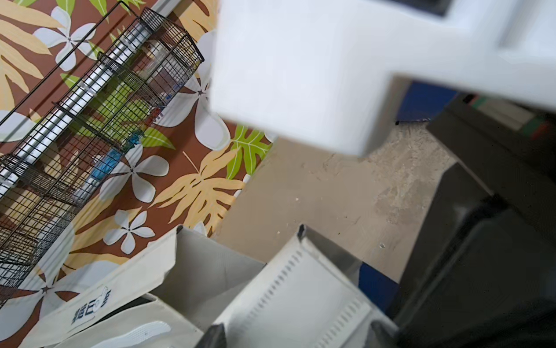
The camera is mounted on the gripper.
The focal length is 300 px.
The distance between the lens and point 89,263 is 66.8 cm.
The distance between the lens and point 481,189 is 7.7 cm.
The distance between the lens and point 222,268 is 21.4 cm.
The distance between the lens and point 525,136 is 7.4 cm.
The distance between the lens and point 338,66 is 4.0 cm.
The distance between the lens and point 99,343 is 20.8 cm.
